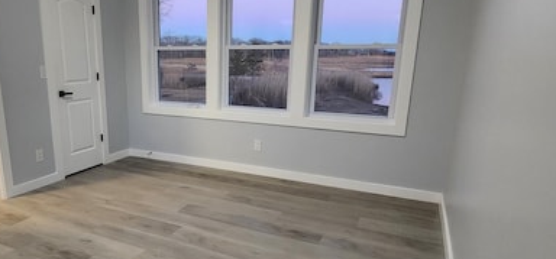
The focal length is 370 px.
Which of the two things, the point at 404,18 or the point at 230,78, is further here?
the point at 230,78

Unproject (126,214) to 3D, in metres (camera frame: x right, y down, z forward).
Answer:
(-1.27, 0.71, 2.85)

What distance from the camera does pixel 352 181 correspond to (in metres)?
3.79

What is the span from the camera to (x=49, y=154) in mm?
3405

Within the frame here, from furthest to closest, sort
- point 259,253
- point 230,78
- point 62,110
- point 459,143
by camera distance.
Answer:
point 230,78, point 62,110, point 459,143, point 259,253

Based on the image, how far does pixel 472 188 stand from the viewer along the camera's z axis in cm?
215

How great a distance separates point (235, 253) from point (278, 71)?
6.99ft

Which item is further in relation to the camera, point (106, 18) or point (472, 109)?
point (106, 18)

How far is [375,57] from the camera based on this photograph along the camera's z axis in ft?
11.9

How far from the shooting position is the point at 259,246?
8.31ft

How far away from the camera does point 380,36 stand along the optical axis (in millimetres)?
3589

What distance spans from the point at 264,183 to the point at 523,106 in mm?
2656

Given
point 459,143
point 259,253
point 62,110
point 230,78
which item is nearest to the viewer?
point 259,253

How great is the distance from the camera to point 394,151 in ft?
11.9

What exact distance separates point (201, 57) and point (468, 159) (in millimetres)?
2820

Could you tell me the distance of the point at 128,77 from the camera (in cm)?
439

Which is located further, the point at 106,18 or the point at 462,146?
the point at 106,18

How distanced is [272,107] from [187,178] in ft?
3.95

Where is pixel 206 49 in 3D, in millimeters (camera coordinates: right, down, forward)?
(-820, -878, 4041)

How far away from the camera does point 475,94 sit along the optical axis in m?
2.58

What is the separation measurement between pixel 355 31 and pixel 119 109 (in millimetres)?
2836

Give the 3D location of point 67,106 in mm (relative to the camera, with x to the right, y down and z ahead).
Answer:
(-2256, -254, 3603)

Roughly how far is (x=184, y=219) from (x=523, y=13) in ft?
7.79
